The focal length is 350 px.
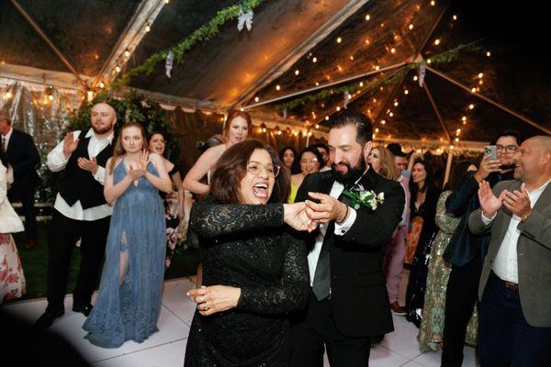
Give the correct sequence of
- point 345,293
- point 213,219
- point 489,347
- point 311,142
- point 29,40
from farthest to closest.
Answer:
point 311,142 > point 29,40 > point 489,347 > point 345,293 > point 213,219

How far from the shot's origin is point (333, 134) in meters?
2.01

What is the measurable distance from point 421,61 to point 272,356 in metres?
8.22

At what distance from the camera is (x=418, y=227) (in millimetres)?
6219

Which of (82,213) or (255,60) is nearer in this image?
(82,213)

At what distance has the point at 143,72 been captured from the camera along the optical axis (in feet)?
21.9

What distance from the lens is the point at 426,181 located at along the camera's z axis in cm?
560

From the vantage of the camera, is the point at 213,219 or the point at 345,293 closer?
the point at 213,219

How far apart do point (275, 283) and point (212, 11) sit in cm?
509

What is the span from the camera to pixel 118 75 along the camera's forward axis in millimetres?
6691

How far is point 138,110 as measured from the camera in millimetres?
6074

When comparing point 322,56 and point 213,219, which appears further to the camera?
point 322,56

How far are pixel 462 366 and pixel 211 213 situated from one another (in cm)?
339

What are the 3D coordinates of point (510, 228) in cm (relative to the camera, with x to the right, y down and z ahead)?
(171, 33, 255)

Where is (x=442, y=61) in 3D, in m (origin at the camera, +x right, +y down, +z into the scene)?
(3.69, -2.70, 7.76)

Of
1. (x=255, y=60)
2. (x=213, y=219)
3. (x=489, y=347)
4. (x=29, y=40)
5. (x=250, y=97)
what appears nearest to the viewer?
(x=213, y=219)

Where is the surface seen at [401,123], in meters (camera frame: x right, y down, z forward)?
(3.94, -1.88, 10.91)

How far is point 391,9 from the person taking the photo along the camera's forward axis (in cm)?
648

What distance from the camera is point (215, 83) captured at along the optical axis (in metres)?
7.71

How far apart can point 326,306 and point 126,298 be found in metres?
2.11

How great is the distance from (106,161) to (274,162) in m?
2.34

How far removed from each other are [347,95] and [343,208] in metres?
7.86

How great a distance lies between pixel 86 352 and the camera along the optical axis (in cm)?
305
